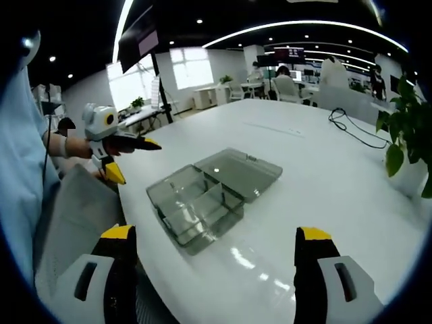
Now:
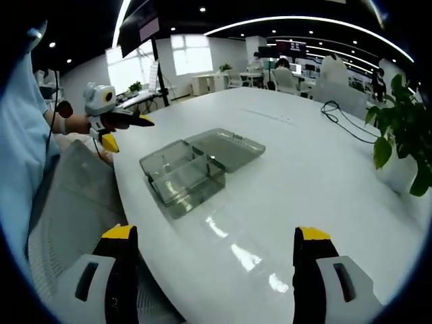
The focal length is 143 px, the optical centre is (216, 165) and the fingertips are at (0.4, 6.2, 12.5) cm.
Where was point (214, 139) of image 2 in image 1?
[227, 162]
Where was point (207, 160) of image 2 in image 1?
[222, 188]
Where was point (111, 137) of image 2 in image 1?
[115, 166]
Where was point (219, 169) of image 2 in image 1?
[237, 200]
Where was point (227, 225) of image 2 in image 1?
[249, 259]
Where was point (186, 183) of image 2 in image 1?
[200, 214]
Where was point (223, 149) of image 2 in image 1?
[237, 174]
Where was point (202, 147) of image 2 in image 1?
[215, 172]
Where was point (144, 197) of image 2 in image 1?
[154, 230]
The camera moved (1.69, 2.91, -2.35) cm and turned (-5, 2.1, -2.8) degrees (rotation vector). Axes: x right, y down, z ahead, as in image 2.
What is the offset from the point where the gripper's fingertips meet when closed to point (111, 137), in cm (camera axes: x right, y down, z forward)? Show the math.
Match in image 1: (115, 166)
Lens distortion: too large to triangulate
Depth by eye ≈ 21.3 cm
Right of the camera ≈ -19.9 cm
Down from the camera ≈ -5.3 cm
From the fingertips = (right, down, depth) − fingertips = (-19.9, -5.3, 21.3) − (0.4, 6.2, 12.5) = (-20.3, -11.5, 8.8) cm
Would closing now pinch that exact spot? no
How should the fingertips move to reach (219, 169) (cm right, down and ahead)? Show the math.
Match in image 1: (237, 200)
Lens distortion: small
Corrected for the turn = (237, 200) rotated by (5, -2.1, 2.8) degrees = (230, 188)
Shift in y = 188 − 169 = 19 px
Pixels from centre = 188 − 165 = 23 px
Depth = (focal length × move down − pixels from centre × move ahead) ÷ shift = (143 × 2.91 − 23 × (-2.35)) ÷ 19 = (416.13 − (-54.05)) ÷ 19 = 470.18 ÷ 19 = 24.7 cm
Right of the camera ≈ 0.4 cm
Down from the camera ≈ 0.8 cm
From the fingertips = (right, down, depth) − fingertips = (0.4, 0.8, 24.7) − (0.4, 6.2, 12.5) = (0.0, -5.4, 12.2) cm
Would closing now pinch that exact spot? no
